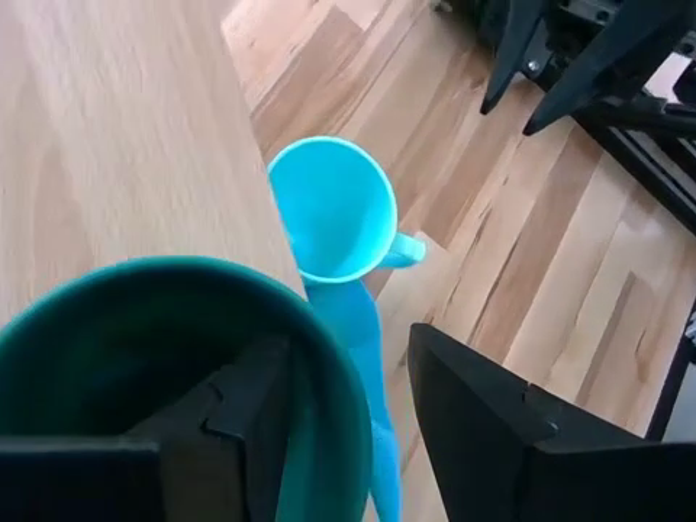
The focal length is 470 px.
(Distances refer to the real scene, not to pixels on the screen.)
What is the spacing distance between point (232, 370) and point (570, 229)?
452 millimetres

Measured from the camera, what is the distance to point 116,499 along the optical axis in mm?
35

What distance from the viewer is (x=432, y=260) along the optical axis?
398mm

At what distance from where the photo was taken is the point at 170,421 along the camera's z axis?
2.36 inches

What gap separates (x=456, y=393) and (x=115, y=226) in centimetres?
14.9

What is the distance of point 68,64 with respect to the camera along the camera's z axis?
176 mm

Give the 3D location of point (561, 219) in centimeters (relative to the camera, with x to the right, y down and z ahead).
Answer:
(20.2, -3.9, 45.9)

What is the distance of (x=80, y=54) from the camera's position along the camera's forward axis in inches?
7.00

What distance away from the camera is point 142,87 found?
18.6 cm

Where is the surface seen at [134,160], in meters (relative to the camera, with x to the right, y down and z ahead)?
(-0.085, -0.040, 0.182)

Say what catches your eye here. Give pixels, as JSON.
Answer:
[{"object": "green cup", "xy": [139, 319]}]

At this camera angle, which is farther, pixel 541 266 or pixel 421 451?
pixel 541 266

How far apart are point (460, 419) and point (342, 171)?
9.14 inches

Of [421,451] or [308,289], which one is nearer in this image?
[308,289]

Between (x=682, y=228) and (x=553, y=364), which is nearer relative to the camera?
(x=553, y=364)

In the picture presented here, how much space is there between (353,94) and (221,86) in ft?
0.658

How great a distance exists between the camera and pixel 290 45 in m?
0.366

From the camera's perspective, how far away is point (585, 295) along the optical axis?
46.1 cm
